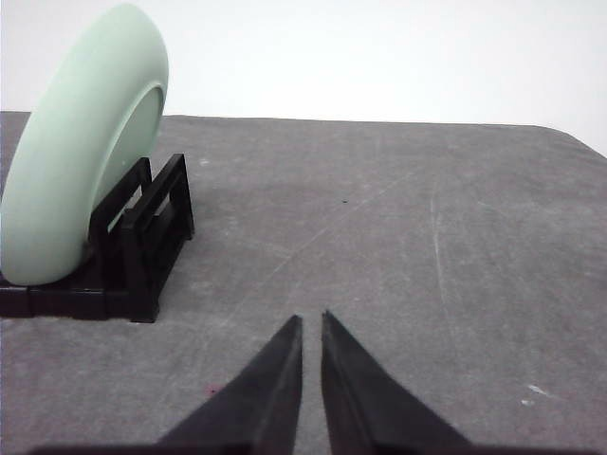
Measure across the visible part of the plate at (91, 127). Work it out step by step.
Actual span ≈ 17.3 cm
Edge pixels: (4, 276), (155, 25)
Span in the image = √((155 - 4)² + (276 - 25)²) = 293 px
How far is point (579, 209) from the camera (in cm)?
46.2
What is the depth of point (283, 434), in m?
0.085
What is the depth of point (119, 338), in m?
0.282
